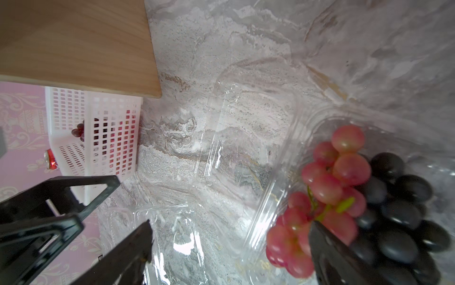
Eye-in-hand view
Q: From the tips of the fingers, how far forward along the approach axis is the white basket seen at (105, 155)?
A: 19.3 cm
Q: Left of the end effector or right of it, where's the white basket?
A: Left
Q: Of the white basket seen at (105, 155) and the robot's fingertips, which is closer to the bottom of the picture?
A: The robot's fingertips
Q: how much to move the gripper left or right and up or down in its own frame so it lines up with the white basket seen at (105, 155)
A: 23.4 cm left; 7.2 cm down
